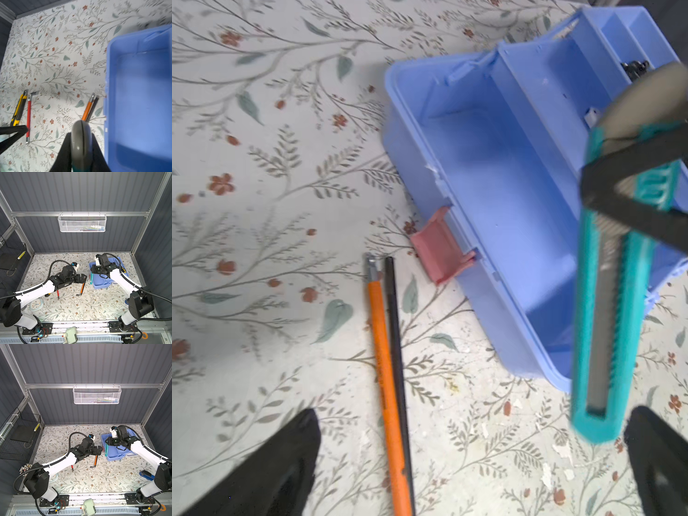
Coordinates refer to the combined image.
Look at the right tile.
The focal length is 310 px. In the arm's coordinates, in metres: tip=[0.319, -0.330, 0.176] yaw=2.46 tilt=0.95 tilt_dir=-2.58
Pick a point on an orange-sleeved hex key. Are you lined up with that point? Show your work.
Orange-sleeved hex key: pixel (385, 377)
Spot straight below the gripper: (381, 408)
Error right in the picture: about 0.000 m
Error up in the picture: about 0.019 m
Picture right, in the arm's axes = (cos(yaw), sin(yaw)) = (cos(2.46), sin(2.46)) = (-0.777, 0.630)
Picture up, in the arm's axes = (-sin(yaw), cos(yaw)) = (-0.630, -0.777)
Move = error right * picture right + error up * picture up = 0.000 * (-0.777, 0.630) + 0.019 * (-0.630, -0.777) = (-0.012, -0.015) m
New position = tip + move = (0.319, -0.330) + (-0.012, -0.015) = (0.307, -0.345) m
Length of the move = sqrt((-0.012)^2 + (-0.015)^2) = 0.019 m
Lined up (within 0.02 m)? 0.019 < 0.02, so yes
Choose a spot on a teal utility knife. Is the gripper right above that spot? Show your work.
Teal utility knife: pixel (606, 305)
Spot straight below the gripper: (381, 408)
Error right in the picture: about 0.068 m
Error up in the picture: about 0.042 m
Picture right, in the arm's axes = (cos(yaw), sin(yaw)) = (cos(2.46), sin(2.46)) = (-0.777, 0.630)
Picture up, in the arm's axes = (-sin(yaw), cos(yaw)) = (-0.630, -0.777)
Move = error right * picture right + error up * picture up = 0.068 * (-0.777, 0.630) + 0.042 * (-0.630, -0.777) = (-0.079, 0.010) m
New position = tip + move = (0.319, -0.330) + (-0.079, 0.010) = (0.240, -0.320) m
Length of the move = sqrt((-0.079)^2 + 0.010^2) = 0.080 m
Lined up (within 0.02 m)? 0.080 >= 0.02, so no
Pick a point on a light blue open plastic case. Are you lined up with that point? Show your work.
Light blue open plastic case: pixel (490, 184)
Spot straight below the gripper: (381, 408)
Error right in the picture: about 0.093 m
Error up in the picture: about 0.200 m
Picture right, in the arm's axes = (cos(yaw), sin(yaw)) = (cos(2.46), sin(2.46)) = (-0.777, 0.630)
Picture up, in the arm's axes = (-sin(yaw), cos(yaw)) = (-0.630, -0.777)
Move = error right * picture right + error up * picture up = 0.093 * (-0.777, 0.630) + 0.200 * (-0.630, -0.777) = (-0.198, -0.097) m
New position = tip + move = (0.319, -0.330) + (-0.198, -0.097) = (0.121, -0.427) m
Length of the move = sqrt((-0.198)^2 + (-0.097)^2) = 0.220 m
Lined up (within 0.02 m)? 0.220 >= 0.02, so no
